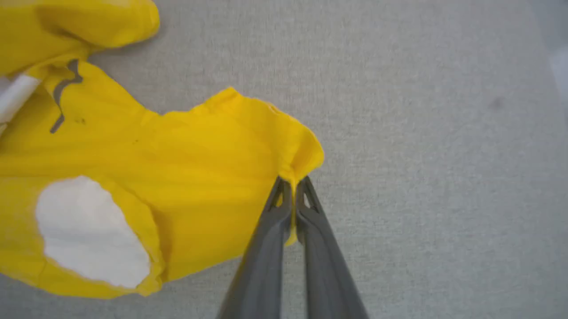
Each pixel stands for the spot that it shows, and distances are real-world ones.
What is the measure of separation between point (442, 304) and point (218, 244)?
0.18 metres

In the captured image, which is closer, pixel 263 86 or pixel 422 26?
pixel 263 86

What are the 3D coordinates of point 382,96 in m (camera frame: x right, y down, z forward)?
(0.083, -0.052, 0.184)

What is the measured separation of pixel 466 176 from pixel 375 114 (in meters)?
0.10

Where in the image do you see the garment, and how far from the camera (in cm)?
(177, 177), 15.2 cm

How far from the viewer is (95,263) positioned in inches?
5.28

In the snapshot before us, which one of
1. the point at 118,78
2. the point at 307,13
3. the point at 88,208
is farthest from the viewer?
the point at 307,13

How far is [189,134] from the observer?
0.503 feet

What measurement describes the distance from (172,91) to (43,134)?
0.308ft

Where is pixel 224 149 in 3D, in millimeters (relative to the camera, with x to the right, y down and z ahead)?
(-42, -6, 154)

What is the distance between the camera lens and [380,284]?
163 mm

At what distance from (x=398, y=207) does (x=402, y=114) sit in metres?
0.08

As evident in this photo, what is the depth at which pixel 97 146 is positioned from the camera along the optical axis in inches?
5.85

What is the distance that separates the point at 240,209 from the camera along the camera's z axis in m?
0.15

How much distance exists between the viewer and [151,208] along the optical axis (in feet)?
0.48

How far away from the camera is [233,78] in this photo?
0.560 feet

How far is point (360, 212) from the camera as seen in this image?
16.8 cm

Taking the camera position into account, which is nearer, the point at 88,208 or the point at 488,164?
the point at 88,208
